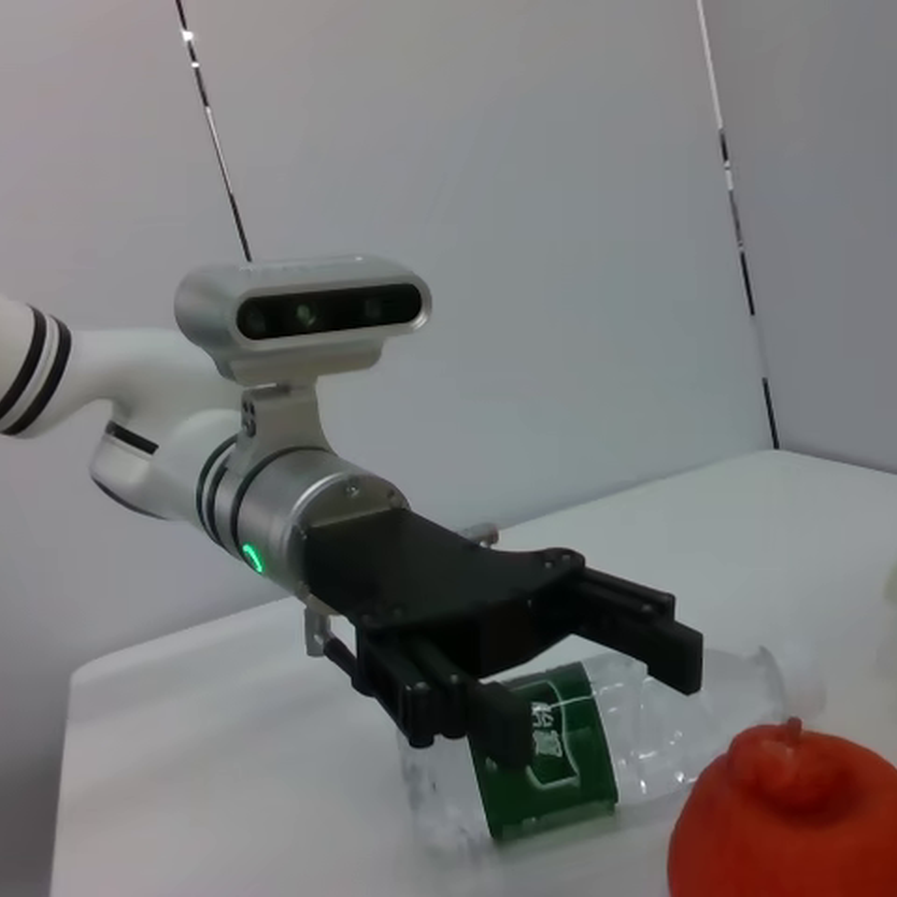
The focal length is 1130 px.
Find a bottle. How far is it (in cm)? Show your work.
Pixel: (625, 755)
Endpoints: (409, 787), (818, 675)
Size in pixels = √((818 - 409)² + (787 - 675)²) = 424 px
Actual size ≈ 20.6 cm
Depth = focal length × actual size / size in pixels = 1130 × 20.6 / 424 = 54.9 cm
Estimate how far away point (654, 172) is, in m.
0.933
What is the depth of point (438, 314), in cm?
89.5
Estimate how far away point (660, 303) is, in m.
0.957
